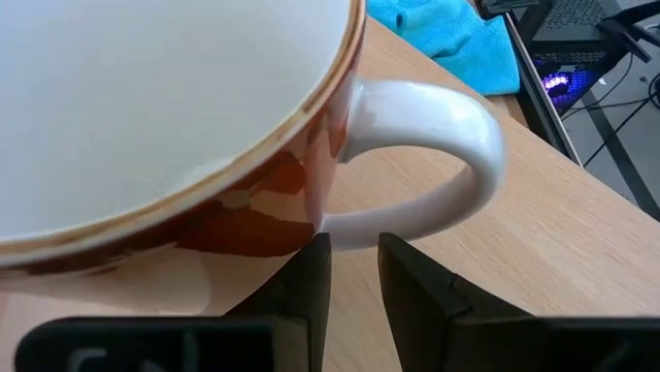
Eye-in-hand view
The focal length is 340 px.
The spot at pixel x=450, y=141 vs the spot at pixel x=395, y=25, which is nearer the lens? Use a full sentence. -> Out of the spot at pixel x=450, y=141 and the spot at pixel x=395, y=25, closest to the camera is the spot at pixel x=450, y=141.
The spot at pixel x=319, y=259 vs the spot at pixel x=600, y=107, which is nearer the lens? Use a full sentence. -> Out of the spot at pixel x=319, y=259 and the spot at pixel x=600, y=107, closest to the camera is the spot at pixel x=319, y=259.
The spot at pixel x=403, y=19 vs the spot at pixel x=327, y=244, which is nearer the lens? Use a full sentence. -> Out of the spot at pixel x=403, y=19 and the spot at pixel x=327, y=244, closest to the camera is the spot at pixel x=327, y=244.
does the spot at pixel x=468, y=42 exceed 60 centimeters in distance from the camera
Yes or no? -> no
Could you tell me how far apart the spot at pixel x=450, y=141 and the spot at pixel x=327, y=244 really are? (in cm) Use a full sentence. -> The distance separating the spot at pixel x=450, y=141 and the spot at pixel x=327, y=244 is roughly 4.3 centimeters.
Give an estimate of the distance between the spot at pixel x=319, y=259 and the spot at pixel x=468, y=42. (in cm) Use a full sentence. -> The direct distance between the spot at pixel x=319, y=259 and the spot at pixel x=468, y=42 works out to 37.9 centimeters.
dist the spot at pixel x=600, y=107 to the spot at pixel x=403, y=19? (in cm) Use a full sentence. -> The Euclidean distance from the spot at pixel x=600, y=107 to the spot at pixel x=403, y=19 measures 159.5 centimeters.
